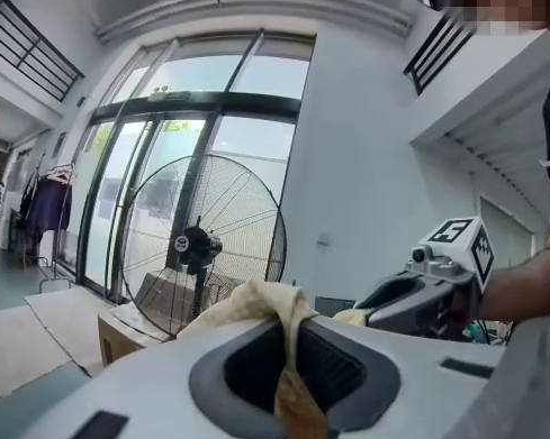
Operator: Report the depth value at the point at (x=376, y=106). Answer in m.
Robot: about 1.44 m
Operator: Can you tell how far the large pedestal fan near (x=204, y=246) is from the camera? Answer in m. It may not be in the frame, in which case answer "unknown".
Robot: about 0.65 m
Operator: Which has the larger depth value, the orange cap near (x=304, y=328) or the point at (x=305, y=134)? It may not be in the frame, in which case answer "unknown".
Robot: unknown
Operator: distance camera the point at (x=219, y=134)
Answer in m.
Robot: about 1.78 m
